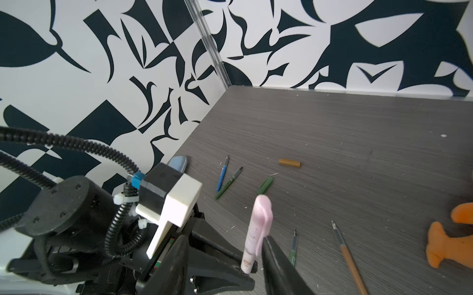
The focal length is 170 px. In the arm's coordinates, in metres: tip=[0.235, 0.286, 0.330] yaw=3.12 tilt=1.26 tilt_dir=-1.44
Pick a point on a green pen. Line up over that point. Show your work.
Green pen: pixel (220, 192)
Going straight down, the gripper lands at: (298, 293)
Gap right in the picture ≈ -0.155 m
Gap up in the picture ≈ 0.226 m
Picture right, in the arm's axes = (cos(yaw), sin(yaw)) = (cos(3.12), sin(3.12)) = (-1.000, 0.022)
Picture up, in the arm's axes = (-sin(yaw), cos(yaw)) = (-0.022, -1.000)
Move = gap right × picture right + gap up × picture up = -0.155 × (-1.000, 0.022) + 0.226 × (-0.022, -1.000) = (0.150, -0.229) m
Target = tip + move = (0.235, 0.286) + (0.150, -0.229) = (0.385, 0.057) m
Distance to move = √(0.150² + (-0.229)²) = 0.274 m
Lined up already (within 0.02 m)? 0.274 ≥ 0.02, so no
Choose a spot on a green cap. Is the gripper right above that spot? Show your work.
Green cap: pixel (266, 183)
Going straight down, the gripper lands at: (298, 293)
Gap right in the picture ≈ -0.017 m
Gap up in the picture ≈ 0.215 m
Picture right, in the arm's axes = (cos(yaw), sin(yaw)) = (cos(3.12), sin(3.12)) = (-1.000, 0.022)
Picture up, in the arm's axes = (-sin(yaw), cos(yaw)) = (-0.022, -1.000)
Move = gap right × picture right + gap up × picture up = -0.017 × (-1.000, 0.022) + 0.215 × (-0.022, -1.000) = (0.012, -0.215) m
Target = tip + move = (0.235, 0.286) + (0.012, -0.215) = (0.247, 0.071) m
Distance to move = √(0.012² + (-0.215)²) = 0.215 m
Lined up (within 0.02 m)? 0.215 ≥ 0.02, so no
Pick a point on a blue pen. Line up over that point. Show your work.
Blue pen: pixel (224, 168)
Going straight down, the gripper lands at: (298, 293)
Gap right in the picture ≈ -0.141 m
Gap up in the picture ≈ 0.300 m
Picture right, in the arm's axes = (cos(yaw), sin(yaw)) = (cos(3.12), sin(3.12)) = (-1.000, 0.022)
Picture up, in the arm's axes = (-sin(yaw), cos(yaw)) = (-0.022, -1.000)
Move = gap right × picture right + gap up × picture up = -0.141 × (-1.000, 0.022) + 0.300 × (-0.022, -1.000) = (0.134, -0.303) m
Target = tip + move = (0.235, 0.286) + (0.134, -0.303) = (0.369, -0.017) m
Distance to move = √(0.134² + (-0.303)²) = 0.331 m
Lined up already (within 0.02 m)? 0.331 ≥ 0.02, so no
